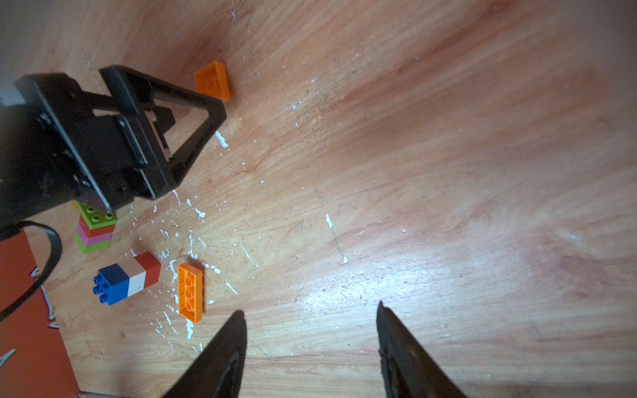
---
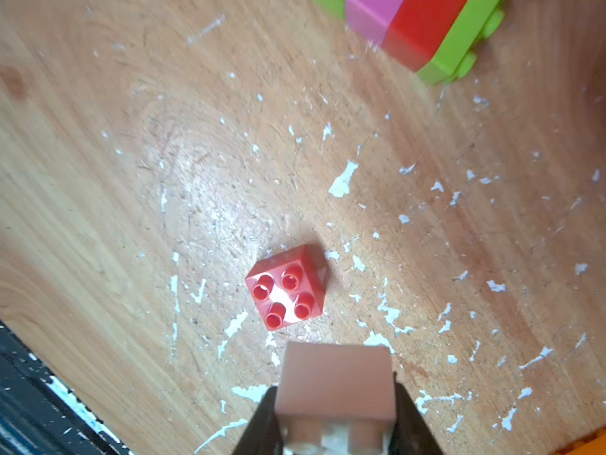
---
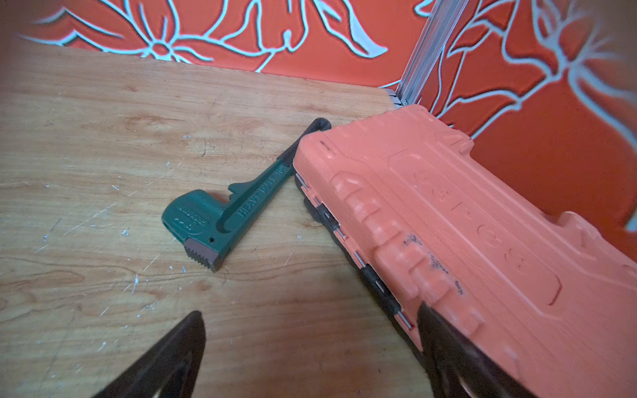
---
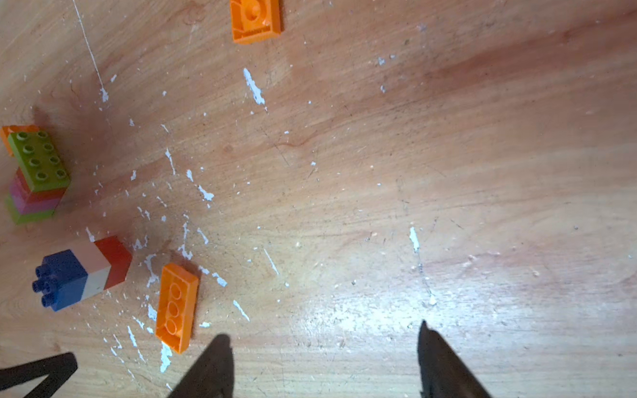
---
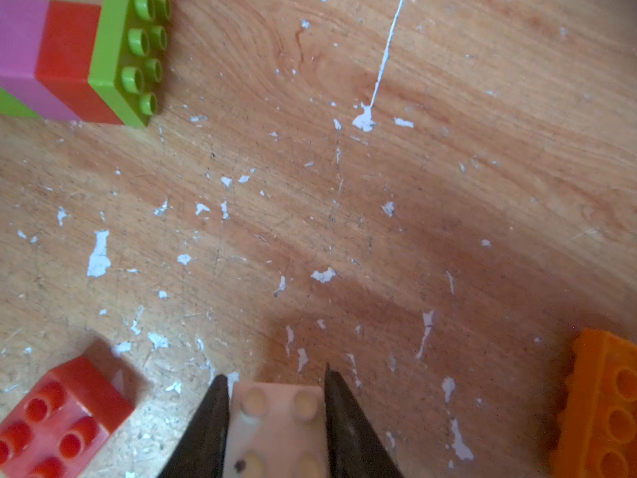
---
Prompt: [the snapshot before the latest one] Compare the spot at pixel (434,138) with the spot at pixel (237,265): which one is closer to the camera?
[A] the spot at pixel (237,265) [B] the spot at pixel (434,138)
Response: [B] the spot at pixel (434,138)

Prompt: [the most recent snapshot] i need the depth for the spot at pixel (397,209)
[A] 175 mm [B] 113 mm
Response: [B] 113 mm

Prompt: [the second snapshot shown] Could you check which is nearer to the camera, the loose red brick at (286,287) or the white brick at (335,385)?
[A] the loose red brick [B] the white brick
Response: [B] the white brick

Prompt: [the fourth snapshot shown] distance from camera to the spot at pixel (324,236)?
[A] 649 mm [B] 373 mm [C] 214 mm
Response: [C] 214 mm

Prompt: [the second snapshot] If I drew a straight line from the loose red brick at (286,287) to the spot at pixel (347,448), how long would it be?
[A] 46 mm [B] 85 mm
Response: [B] 85 mm

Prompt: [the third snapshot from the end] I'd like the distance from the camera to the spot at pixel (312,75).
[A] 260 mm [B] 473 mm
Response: [B] 473 mm

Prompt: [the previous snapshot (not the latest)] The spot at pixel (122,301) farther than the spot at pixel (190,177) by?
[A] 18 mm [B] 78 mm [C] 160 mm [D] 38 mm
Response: [B] 78 mm

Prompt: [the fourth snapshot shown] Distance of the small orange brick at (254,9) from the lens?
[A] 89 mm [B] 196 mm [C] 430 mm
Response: [B] 196 mm

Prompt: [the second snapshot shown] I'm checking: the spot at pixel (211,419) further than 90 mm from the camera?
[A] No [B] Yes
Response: [B] Yes

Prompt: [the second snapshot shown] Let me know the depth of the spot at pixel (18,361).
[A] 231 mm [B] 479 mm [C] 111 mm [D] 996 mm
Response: [A] 231 mm

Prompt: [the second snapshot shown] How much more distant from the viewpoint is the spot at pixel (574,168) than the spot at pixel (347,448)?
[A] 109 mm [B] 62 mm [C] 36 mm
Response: [B] 62 mm

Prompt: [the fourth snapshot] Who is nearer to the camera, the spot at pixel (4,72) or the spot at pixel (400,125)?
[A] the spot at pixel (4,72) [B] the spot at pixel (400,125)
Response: [B] the spot at pixel (400,125)

